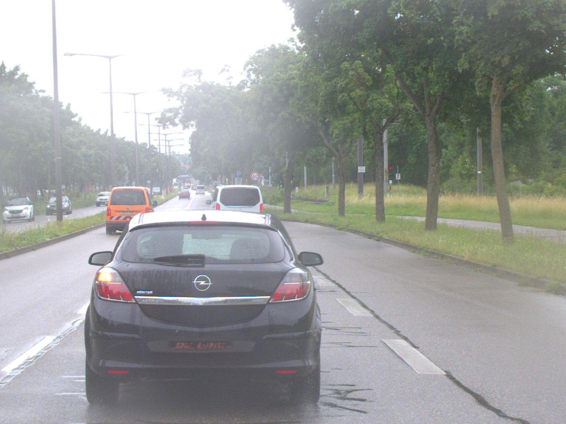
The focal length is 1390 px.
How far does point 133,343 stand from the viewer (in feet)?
29.4

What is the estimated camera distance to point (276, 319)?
9.07 meters

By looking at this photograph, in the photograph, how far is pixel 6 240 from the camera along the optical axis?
36489 millimetres

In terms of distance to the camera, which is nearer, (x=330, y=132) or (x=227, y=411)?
(x=227, y=411)

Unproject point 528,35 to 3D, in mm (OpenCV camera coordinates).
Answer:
(5490, -3932, 31206)

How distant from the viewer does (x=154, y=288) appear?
8.96 m

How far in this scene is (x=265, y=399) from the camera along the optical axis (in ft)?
29.5

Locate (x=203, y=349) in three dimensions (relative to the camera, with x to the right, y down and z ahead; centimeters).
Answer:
(-51, 87, 891)

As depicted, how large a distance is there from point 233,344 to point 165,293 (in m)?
0.55

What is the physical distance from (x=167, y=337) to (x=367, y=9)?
116 feet

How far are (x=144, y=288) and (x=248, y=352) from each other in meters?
0.79

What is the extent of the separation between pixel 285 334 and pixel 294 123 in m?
68.4

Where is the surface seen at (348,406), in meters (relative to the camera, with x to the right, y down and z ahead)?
(0.42, 1.25, 9.01)

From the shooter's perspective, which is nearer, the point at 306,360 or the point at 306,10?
the point at 306,360

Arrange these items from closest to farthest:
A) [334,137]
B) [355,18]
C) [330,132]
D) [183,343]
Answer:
[183,343]
[355,18]
[334,137]
[330,132]

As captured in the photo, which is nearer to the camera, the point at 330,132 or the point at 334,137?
the point at 334,137

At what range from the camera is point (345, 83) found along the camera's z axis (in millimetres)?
54490

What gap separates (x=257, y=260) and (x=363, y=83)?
1791 inches

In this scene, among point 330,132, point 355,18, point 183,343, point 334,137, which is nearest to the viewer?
point 183,343

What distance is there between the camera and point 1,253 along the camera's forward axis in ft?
105

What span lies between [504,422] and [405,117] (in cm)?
4777

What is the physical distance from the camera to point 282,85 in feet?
255

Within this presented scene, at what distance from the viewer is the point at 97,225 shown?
56334 millimetres
